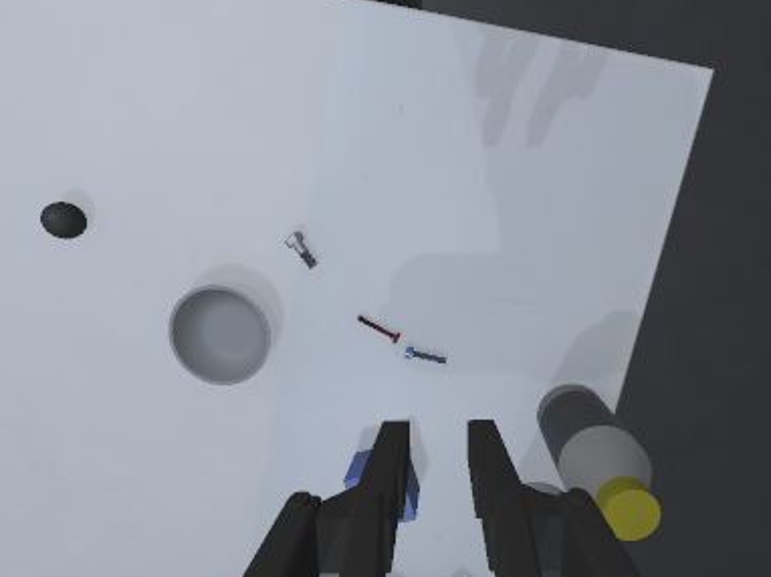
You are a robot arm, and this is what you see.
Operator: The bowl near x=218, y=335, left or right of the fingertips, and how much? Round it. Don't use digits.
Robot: Left by seven inches.
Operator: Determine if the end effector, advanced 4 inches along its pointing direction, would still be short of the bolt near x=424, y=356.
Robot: Yes.
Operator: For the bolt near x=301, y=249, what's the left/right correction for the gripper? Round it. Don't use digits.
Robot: Left by four inches.
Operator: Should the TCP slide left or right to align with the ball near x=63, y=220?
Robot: Left.
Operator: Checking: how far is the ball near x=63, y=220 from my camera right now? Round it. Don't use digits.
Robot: Thirteen inches.
